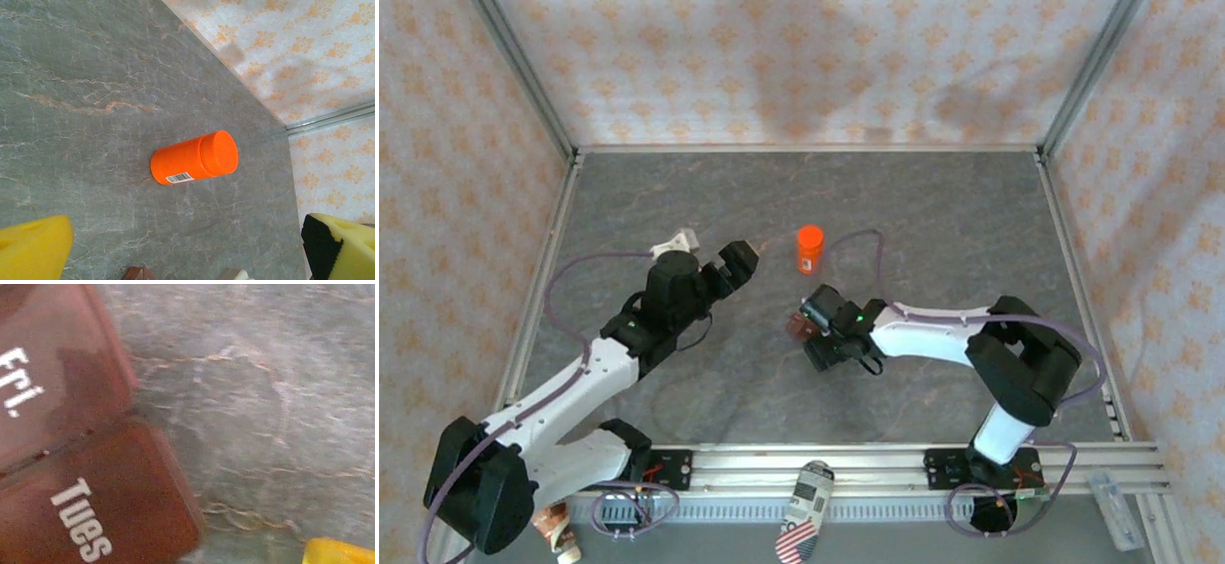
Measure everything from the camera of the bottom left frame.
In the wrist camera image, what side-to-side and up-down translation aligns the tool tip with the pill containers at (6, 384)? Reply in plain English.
Shift 1.1 inches to the left and 1.8 inches up.
